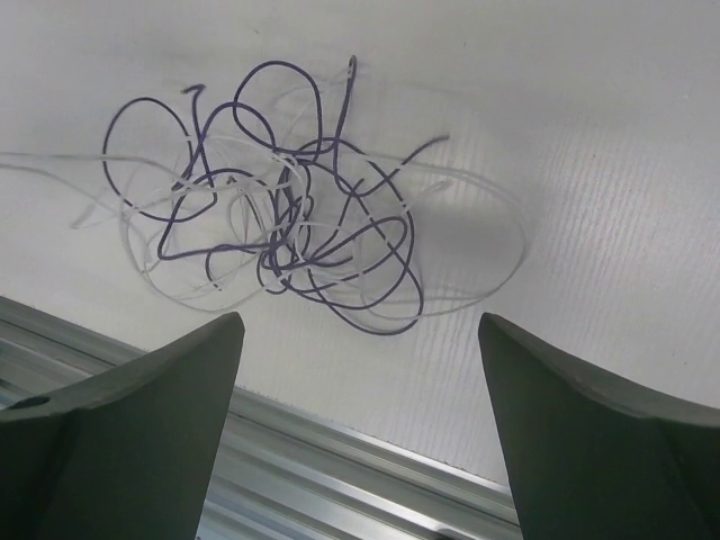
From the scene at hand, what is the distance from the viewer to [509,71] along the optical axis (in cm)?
21.5

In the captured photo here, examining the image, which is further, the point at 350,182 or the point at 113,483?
the point at 350,182

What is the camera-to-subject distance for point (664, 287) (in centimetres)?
21.4

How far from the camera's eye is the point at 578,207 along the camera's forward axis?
0.715 feet

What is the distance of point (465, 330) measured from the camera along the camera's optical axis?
248 millimetres

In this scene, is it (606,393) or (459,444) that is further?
(459,444)

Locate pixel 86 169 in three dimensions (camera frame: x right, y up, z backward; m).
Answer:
(-0.194, 0.075, -0.307)

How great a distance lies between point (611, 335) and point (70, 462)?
236 millimetres

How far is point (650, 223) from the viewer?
0.689ft

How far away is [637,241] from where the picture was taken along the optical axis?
0.700ft

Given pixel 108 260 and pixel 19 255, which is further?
pixel 19 255

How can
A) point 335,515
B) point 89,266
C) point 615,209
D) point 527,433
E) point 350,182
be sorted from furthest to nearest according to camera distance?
point 89,266, point 335,515, point 350,182, point 615,209, point 527,433

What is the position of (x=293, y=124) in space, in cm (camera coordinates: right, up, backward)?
(-4.0, 8.8, -25.4)

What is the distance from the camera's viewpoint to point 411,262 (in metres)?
0.250

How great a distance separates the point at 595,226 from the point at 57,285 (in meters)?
0.375

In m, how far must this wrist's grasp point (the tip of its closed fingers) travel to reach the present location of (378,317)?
0.114

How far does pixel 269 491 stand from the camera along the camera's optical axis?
316 millimetres

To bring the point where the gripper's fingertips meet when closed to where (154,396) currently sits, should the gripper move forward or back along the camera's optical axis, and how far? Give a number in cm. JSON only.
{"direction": "back", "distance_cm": 6.0}

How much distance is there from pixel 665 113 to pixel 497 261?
101mm

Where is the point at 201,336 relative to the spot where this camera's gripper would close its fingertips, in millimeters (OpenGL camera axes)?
(-42, 1, 31)

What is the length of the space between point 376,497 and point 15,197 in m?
0.348

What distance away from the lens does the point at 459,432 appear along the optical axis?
0.263m

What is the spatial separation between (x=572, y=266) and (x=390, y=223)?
0.098m

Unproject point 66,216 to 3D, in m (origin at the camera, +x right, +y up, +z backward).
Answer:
(-0.217, 0.044, -0.321)

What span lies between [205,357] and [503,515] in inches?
9.25

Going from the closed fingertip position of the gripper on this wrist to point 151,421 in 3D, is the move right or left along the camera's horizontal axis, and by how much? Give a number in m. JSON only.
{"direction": "left", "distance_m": 0.041}

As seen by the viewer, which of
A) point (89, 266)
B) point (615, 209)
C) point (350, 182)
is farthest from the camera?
point (89, 266)
